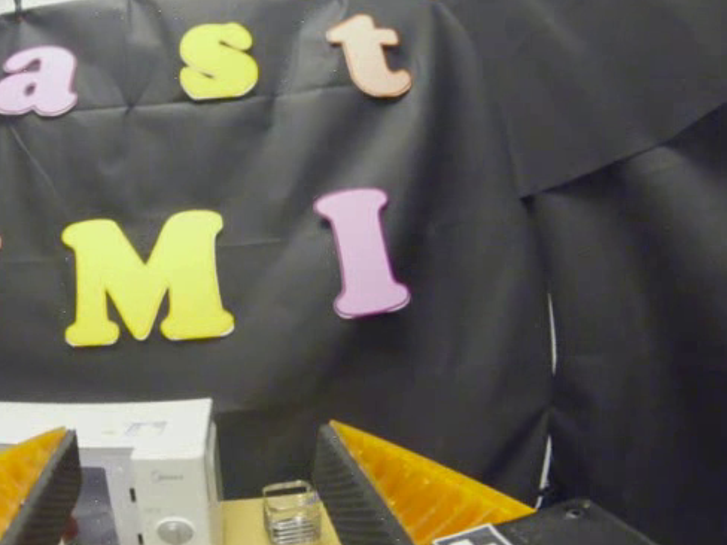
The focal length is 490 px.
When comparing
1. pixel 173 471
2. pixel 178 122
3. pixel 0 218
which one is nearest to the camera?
pixel 173 471

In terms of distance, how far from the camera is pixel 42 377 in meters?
0.798

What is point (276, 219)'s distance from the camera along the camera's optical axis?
1005mm

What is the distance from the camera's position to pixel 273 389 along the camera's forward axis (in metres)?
0.952

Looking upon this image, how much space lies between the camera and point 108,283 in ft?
2.892

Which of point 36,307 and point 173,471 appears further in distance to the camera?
point 36,307

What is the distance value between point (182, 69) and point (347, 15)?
1.596 ft

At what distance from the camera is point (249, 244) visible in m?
0.983

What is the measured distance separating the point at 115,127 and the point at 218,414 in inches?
30.18

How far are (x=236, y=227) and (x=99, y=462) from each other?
2.138 ft

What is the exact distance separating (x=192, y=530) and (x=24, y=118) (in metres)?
1.040

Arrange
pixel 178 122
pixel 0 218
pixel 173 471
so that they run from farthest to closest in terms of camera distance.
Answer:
pixel 178 122
pixel 0 218
pixel 173 471

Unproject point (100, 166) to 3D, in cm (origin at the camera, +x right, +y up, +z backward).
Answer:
(-56.5, 27.0, -89.7)

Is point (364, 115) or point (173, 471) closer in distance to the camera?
point (173, 471)

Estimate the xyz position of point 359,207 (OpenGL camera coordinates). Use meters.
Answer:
(-0.005, 0.159, -1.046)

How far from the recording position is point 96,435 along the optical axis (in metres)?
0.494

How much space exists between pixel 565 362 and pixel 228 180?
90.1 centimetres

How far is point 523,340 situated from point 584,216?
13.67 inches

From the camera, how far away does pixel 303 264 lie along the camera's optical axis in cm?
100.1

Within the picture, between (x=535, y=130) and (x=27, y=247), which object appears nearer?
(x=27, y=247)

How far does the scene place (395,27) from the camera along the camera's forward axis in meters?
1.135

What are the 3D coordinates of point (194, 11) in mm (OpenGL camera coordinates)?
(-381, 783, -1016)

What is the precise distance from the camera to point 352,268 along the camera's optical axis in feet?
3.363
